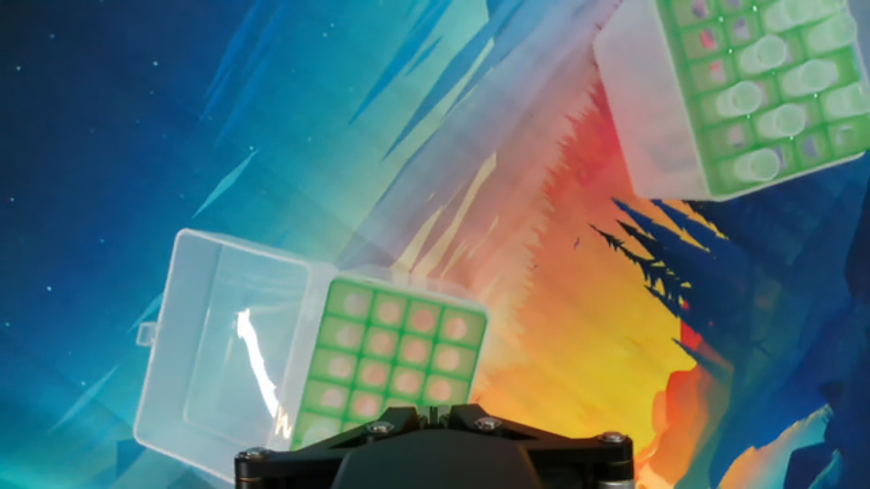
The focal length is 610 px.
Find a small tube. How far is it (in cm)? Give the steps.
Pixel: (813, 75)
Endpoints: (785, 90), (835, 65)
Size in the image = √((835 - 785)² + (90 - 65)²) = 56 px
Physical size ≈ 2.8 cm
Depth = focal length × physical size / size in the image = 610 × 2.8 / 56 = 30.5 cm
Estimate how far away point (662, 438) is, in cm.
46.1
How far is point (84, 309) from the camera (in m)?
0.447
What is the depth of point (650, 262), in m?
0.453
